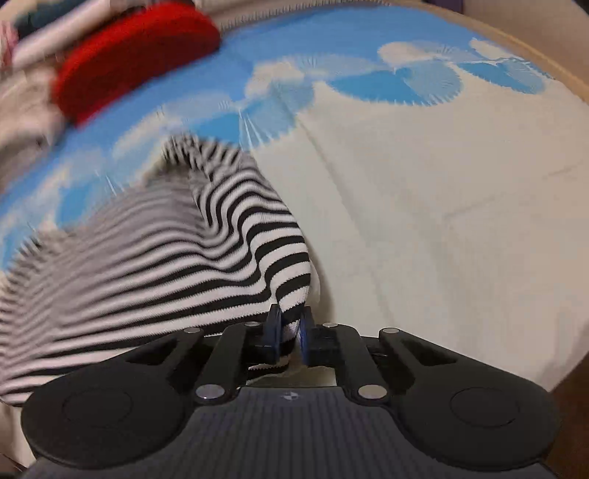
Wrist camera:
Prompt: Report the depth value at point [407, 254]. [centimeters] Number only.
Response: 21.5

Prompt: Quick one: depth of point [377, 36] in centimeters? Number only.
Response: 54.8

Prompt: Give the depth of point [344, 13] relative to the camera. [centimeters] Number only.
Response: 76.1

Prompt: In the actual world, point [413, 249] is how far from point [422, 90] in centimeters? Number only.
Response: 31.5

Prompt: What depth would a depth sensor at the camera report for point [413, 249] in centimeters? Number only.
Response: 21.7

